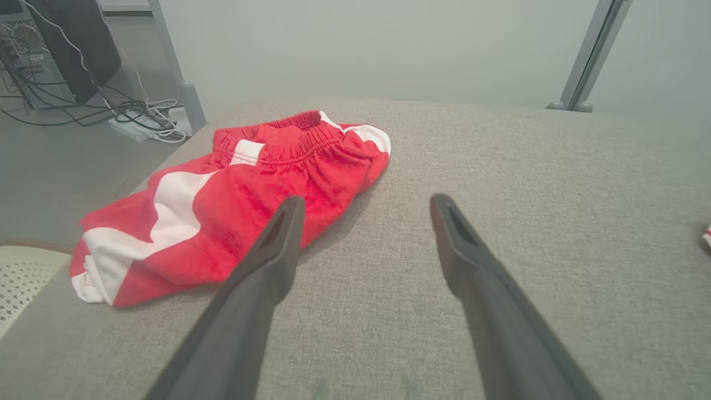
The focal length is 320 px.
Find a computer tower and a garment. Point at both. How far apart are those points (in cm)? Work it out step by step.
Computer tower: at (42, 59), depth ~ 112.4 cm
Garment: at (168, 239), depth ~ 21.1 cm
Gap in the image plane ~ 117.4 cm
Depth gap = 112.4 - 21.1 = 91.3 cm
Distance = sqrt(gap in the image plane**2 + depth gap**2) = sqrt(117.4**2 + 91.3**2) = 148.7 cm
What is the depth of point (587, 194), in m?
0.283
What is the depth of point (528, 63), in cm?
73.8
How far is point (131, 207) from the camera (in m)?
0.228
